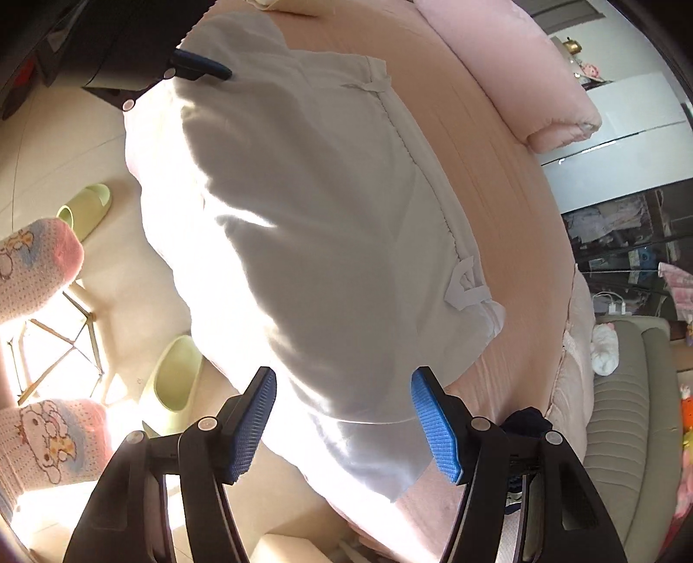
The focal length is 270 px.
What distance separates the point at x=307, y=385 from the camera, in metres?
Around 0.130 metres.
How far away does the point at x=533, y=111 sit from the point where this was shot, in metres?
0.544 metres from the camera.
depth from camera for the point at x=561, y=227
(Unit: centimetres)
Roughly 77.2 centimetres from the viewpoint.
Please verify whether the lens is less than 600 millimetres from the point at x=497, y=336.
yes
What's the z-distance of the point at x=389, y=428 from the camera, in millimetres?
That's 145 millimetres.
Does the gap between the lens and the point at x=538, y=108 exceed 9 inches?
yes
